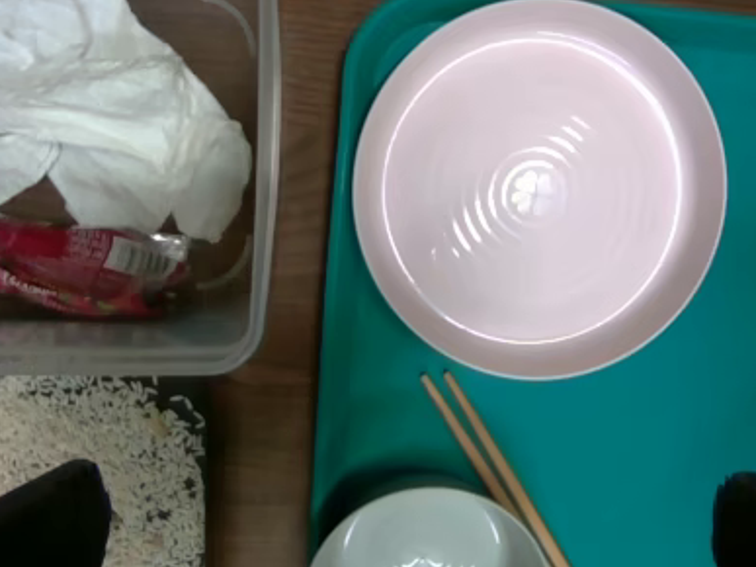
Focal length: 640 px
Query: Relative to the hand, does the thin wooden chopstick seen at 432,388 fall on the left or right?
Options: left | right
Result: right
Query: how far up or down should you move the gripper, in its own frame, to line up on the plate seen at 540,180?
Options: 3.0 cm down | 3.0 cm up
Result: 3.0 cm down
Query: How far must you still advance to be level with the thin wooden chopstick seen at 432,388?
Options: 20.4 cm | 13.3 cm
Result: 20.4 cm
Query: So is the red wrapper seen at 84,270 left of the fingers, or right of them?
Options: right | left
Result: left
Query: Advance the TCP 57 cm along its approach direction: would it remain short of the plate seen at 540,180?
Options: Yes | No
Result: No
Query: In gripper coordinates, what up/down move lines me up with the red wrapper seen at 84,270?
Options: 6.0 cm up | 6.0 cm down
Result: 6.0 cm down
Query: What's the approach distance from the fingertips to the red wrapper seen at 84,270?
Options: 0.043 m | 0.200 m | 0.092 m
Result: 0.200 m
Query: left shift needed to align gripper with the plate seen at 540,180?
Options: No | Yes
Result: No
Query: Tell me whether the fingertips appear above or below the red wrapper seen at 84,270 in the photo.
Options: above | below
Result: below
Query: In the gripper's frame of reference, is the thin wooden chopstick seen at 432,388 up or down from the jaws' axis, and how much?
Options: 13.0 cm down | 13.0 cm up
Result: 13.0 cm down
